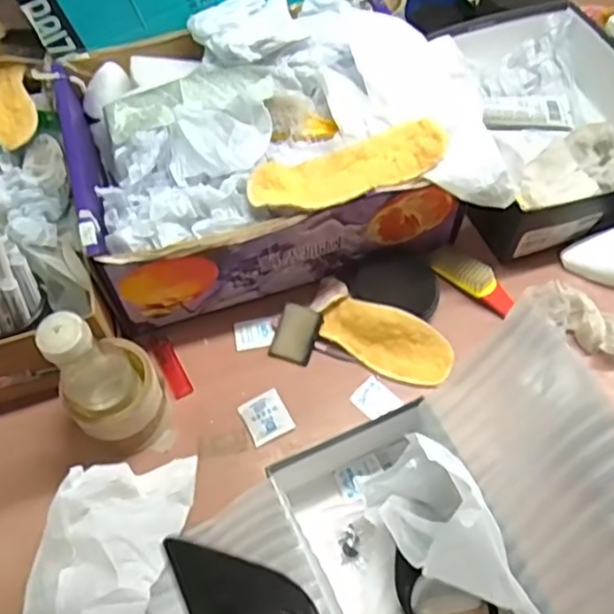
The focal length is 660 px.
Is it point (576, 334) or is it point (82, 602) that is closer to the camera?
point (82, 602)

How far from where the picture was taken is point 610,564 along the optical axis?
1.417ft

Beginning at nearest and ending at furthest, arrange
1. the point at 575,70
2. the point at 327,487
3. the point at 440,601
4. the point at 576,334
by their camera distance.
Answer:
1. the point at 440,601
2. the point at 327,487
3. the point at 576,334
4. the point at 575,70

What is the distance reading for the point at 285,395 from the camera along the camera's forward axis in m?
0.69

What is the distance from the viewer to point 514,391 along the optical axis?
1.700 feet

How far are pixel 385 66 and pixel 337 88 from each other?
0.178ft

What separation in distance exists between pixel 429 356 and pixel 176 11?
490 mm

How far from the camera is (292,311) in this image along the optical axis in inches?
27.98

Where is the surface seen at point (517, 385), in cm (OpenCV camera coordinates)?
(16.5, 6.2, 51.6)

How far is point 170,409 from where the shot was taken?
0.69 meters

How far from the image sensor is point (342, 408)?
2.237 feet

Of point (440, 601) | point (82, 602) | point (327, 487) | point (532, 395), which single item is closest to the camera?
point (82, 602)

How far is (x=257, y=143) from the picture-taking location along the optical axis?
2.177 ft

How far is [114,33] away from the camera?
758 millimetres

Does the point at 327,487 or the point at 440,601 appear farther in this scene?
the point at 327,487

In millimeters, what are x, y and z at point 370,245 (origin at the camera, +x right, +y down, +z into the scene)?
(70, -68, 721)

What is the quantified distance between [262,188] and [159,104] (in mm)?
174

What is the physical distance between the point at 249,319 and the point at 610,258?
0.41m

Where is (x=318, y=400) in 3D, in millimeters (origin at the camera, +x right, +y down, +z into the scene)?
(12, 98, 688)

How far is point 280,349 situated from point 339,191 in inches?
7.13

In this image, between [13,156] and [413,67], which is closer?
[413,67]

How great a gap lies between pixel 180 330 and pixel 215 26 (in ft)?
1.10

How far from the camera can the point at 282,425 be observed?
0.67 metres
